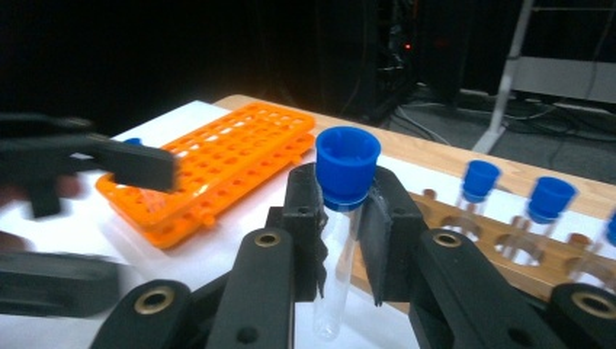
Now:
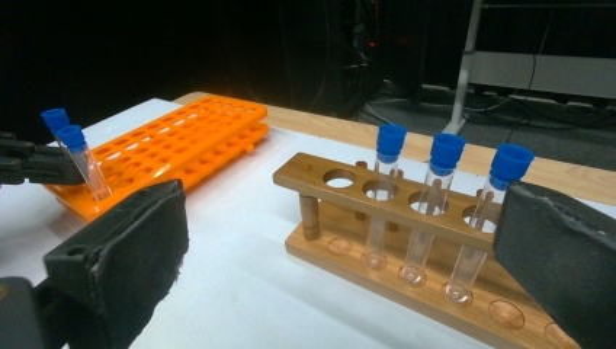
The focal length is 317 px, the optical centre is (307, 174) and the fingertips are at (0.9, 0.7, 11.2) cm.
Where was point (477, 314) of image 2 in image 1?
out of view
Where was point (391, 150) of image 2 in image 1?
[481, 190]
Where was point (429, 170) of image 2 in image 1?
[524, 214]
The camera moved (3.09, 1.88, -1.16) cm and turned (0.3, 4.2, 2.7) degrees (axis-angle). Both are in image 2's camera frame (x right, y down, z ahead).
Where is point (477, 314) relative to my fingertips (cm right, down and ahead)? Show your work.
In image 1: out of view, so can't triangulate
Depth ≈ 20.1 cm
Right of the camera ≈ 10.9 cm
Down from the camera ≈ 9.0 cm
Offset = (right, down, depth) - fingertips = (10.9, 9.0, 20.1) - (0.9, 0.7, 11.2) = (10.0, 8.3, 8.9) cm
Between the fingers? no
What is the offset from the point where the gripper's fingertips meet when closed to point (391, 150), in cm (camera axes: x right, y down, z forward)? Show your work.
In image 1: (481, 190)
Lens distortion: small
Without the rotation = (481, 190) rotated by (-0.3, -4.2, -2.7) degrees = (452, 184)
Parallax in x = 452 - 391 = 61 px
Pixels from centre = 452 - 307 = 145 px
Depth = (focal length * move right - pixels from centre * move ahead) / parallax = (317 * 3.09 - 145 * (-1.16)) / 61 = (979.53 - (-168.2)) / 61 = 1147.73 / 61 = 18.8 cm
Right of the camera = (x - centre x) * depth / focal length = (391 - 307) * 18.8 / 317 = 5.0 cm
Down from the camera = (y - centre y) * depth / focal length = (150 - 174) * 18.8 / 317 = -1.4 cm
Offset = (right, down, depth) - fingertips = (5.0, -1.4, 18.8) - (0.9, 0.7, 11.2) = (4.1, -2.1, 7.6) cm
Between the fingers? no
